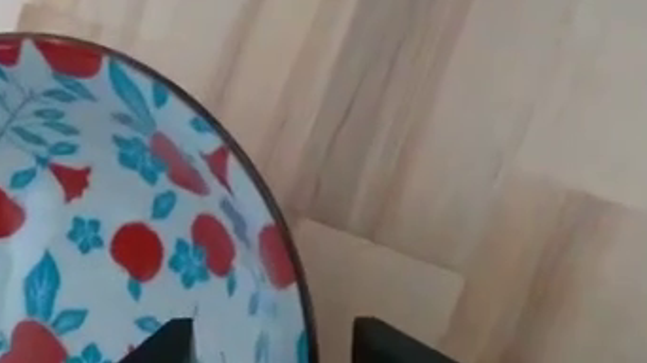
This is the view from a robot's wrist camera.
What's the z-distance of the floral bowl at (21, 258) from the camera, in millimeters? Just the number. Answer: 139
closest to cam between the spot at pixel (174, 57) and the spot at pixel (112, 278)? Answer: spot at pixel (112, 278)
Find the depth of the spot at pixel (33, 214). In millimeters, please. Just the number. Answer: 137
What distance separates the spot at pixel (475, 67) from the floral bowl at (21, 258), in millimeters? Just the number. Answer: 117
